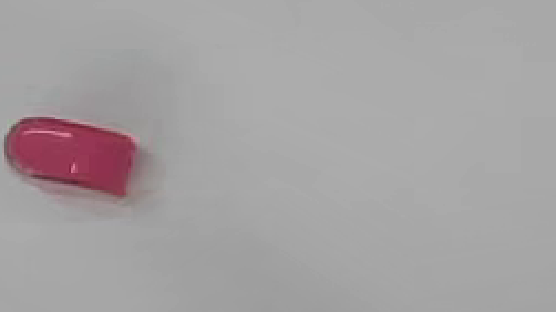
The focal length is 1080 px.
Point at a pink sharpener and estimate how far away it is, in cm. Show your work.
Position in the image: (74, 153)
Edges: (4, 141), (136, 168)
Span in pixels = sqrt((136 - 4)**2 + (168 - 141)**2) = 135 px
Real span ~ 4.2 cm
Depth = focal length * real span / span in pixels = 1080 * 4.2 / 135 = 33.6 cm
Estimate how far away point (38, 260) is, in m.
0.36
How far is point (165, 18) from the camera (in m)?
0.36
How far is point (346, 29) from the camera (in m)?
0.35
